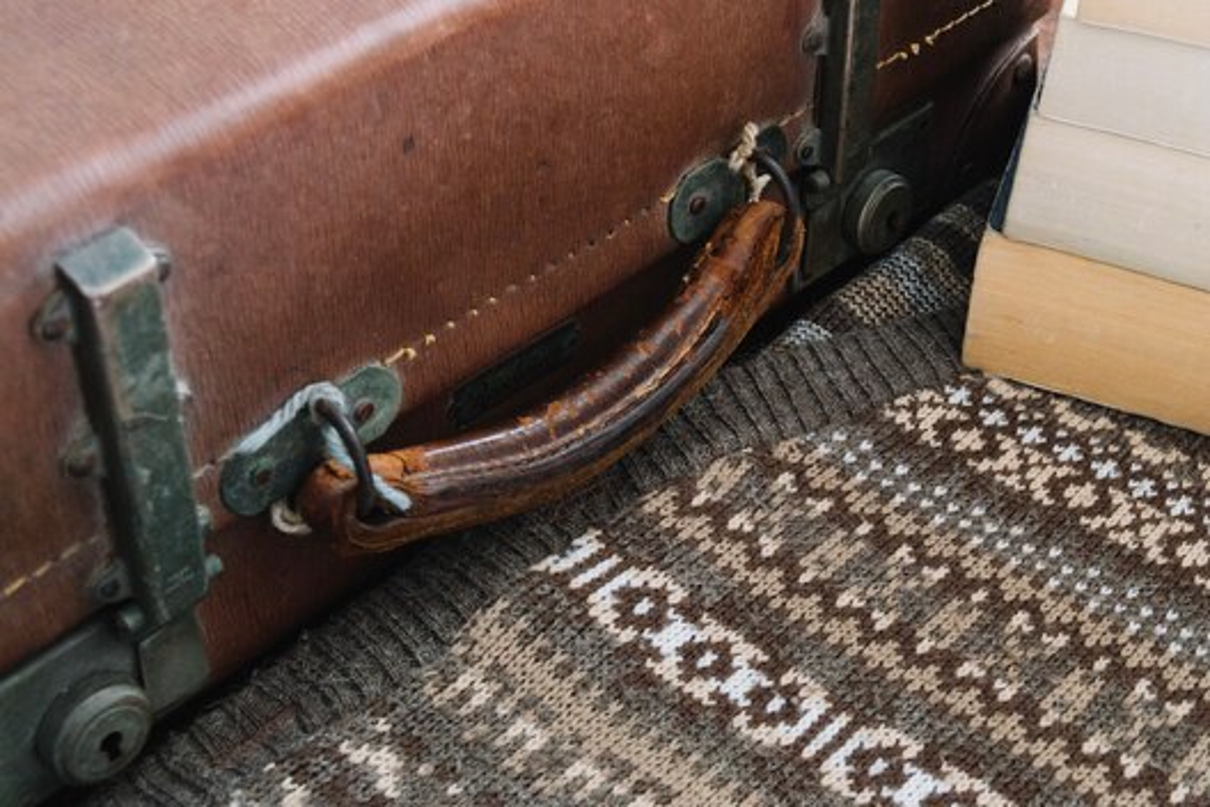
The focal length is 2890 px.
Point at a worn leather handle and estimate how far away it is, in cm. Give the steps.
Position in the image: (583, 409)
Edge pixels: (344, 551), (798, 257)
Span in pixels = sqrt((798 - 344)^2 + (551 - 257)^2) = 541 px
Physical span: about 12.5 cm
Distance = focal length * physical span / span in pixels = 2890 * 12.5 / 541 = 66.8 cm
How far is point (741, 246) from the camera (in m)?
0.70
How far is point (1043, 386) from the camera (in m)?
0.75
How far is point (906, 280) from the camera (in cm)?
77.9
